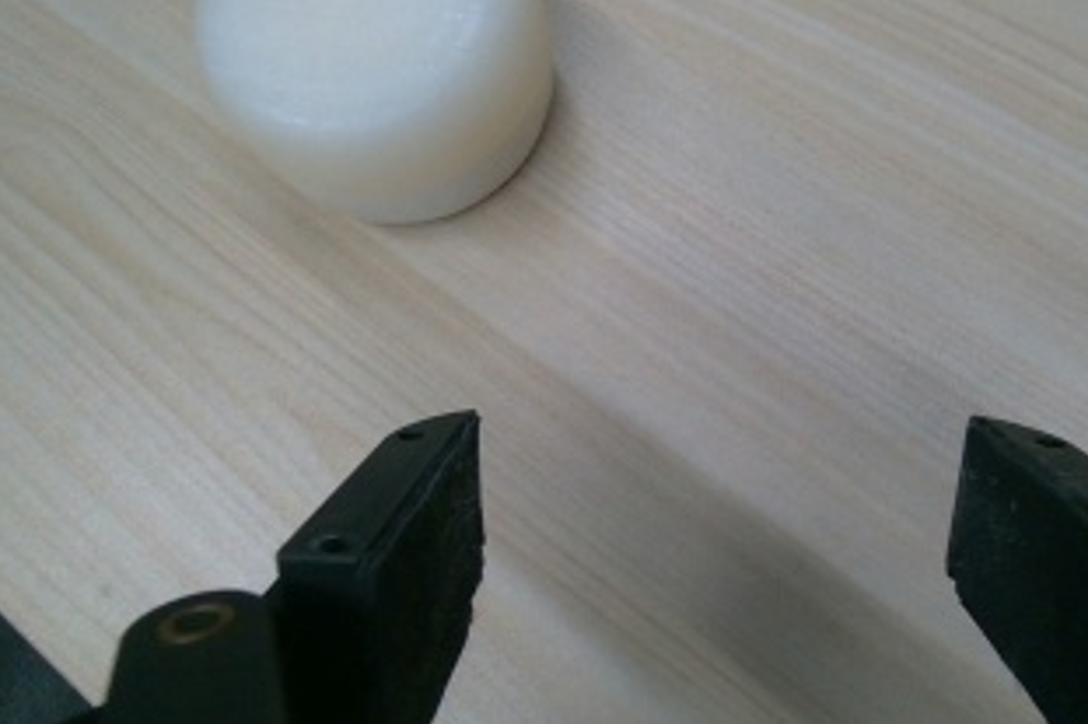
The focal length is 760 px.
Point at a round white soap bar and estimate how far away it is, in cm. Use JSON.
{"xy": [379, 82], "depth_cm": 13.4}
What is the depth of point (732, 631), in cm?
14.0
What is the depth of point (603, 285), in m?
0.158
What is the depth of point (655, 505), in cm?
14.7
